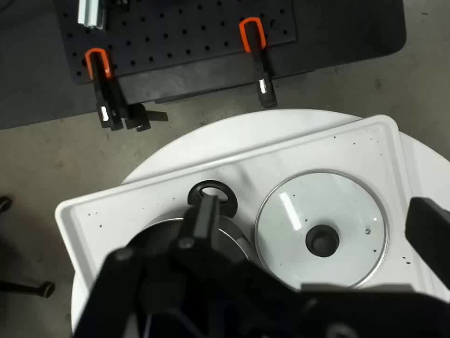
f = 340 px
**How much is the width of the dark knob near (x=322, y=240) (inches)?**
2.3 inches

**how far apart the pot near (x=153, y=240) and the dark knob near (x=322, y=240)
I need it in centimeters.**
32.4 centimeters

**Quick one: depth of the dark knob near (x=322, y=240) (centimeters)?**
58.7 centimeters

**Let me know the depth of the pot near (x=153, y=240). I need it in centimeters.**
67.5 centimeters

